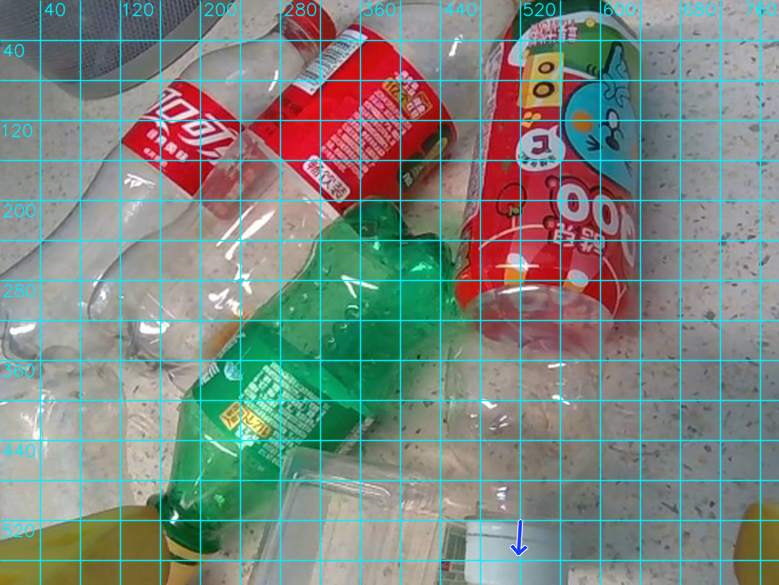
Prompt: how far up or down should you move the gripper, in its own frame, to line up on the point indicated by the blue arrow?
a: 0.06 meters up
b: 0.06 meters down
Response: b

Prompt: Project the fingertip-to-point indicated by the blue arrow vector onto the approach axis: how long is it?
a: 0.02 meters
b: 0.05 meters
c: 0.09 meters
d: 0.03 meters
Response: b

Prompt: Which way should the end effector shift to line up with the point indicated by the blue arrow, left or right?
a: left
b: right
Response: b

